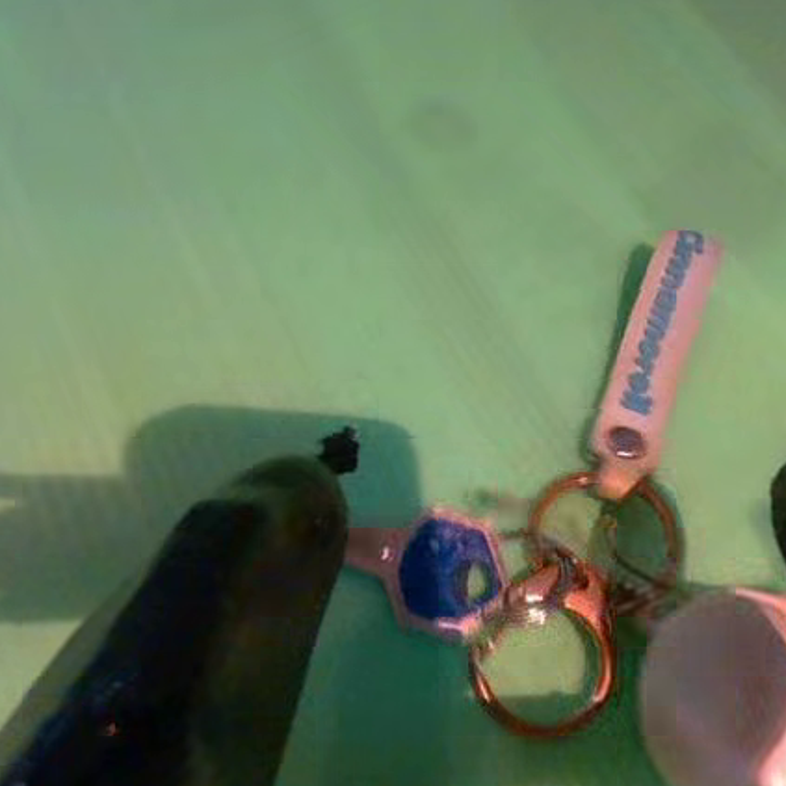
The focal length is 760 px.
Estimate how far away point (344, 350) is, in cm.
16.6
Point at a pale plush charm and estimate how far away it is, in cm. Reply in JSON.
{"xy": [749, 716], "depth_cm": 11.8}
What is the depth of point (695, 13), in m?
0.274
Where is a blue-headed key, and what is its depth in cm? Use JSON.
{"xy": [446, 569], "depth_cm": 14.3}
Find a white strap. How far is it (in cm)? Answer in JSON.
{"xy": [656, 344], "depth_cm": 17.8}
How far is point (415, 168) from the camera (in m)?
0.200
